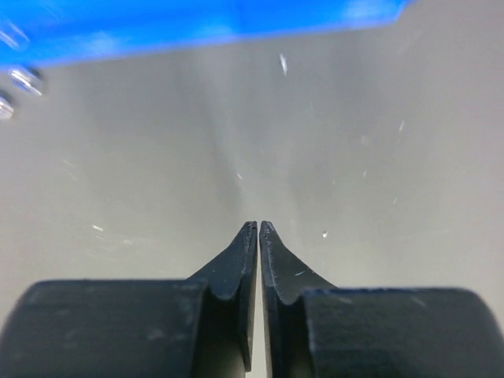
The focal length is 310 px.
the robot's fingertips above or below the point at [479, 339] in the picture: above
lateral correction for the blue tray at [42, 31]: 0.12 metres left
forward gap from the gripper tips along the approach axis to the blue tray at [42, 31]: 0.09 metres
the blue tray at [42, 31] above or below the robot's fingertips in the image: above
